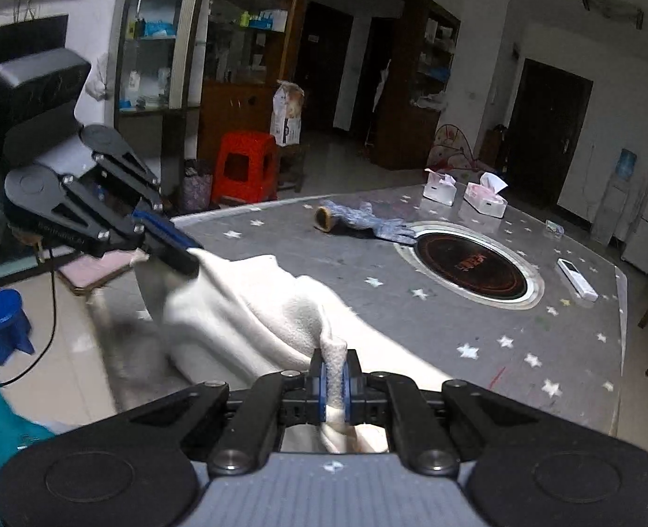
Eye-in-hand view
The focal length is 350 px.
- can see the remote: Yes
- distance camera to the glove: 2 ft
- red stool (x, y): (246, 165)
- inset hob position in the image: (470, 265)
